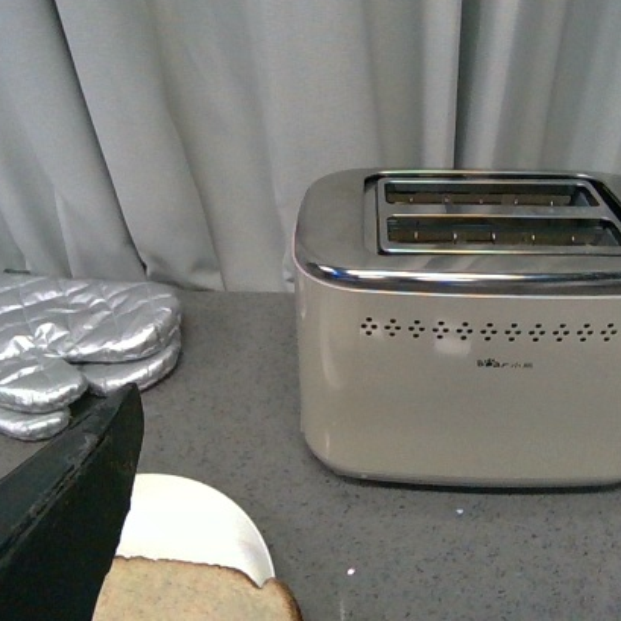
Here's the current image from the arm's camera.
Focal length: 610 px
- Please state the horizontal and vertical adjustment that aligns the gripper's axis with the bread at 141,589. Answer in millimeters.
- 116 millimeters to the left, 262 millimeters down.
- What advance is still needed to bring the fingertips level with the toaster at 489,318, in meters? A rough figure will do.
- 0.20 meters.
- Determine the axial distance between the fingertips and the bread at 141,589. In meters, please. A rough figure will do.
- 0.13 meters.
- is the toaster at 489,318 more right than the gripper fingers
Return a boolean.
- True
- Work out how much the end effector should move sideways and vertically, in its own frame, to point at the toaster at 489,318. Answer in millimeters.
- 79 millimeters to the right, 122 millimeters down.
